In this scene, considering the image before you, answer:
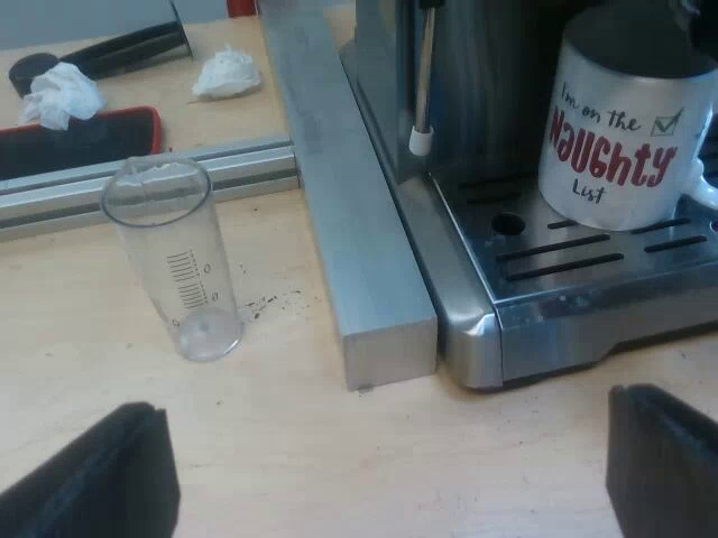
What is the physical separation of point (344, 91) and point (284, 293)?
16.3cm

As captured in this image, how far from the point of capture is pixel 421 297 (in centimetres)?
36.3

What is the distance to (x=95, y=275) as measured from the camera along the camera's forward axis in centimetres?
45.4

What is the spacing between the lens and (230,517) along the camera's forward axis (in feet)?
1.109

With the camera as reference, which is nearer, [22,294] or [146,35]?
[22,294]

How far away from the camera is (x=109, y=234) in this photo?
1.570 feet

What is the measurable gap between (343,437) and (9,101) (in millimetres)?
448

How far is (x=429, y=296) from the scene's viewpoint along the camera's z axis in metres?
0.363

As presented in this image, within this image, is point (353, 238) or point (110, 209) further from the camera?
point (353, 238)

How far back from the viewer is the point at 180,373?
39.8 centimetres

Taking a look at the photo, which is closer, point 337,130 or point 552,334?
point 552,334

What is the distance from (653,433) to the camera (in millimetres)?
100

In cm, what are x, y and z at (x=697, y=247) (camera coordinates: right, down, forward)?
(17.7, -2.1, 37.0)

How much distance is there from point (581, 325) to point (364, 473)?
13.6 centimetres

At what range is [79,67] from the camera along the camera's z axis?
600 millimetres

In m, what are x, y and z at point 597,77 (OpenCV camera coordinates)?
(0.107, -0.097, 0.320)

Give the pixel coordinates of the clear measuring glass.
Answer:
(174,257)

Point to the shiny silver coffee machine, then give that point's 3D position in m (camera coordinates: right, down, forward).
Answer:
(482, 325), at (0.058, 0.020, 0.346)

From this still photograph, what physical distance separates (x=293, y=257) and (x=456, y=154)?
12.8cm
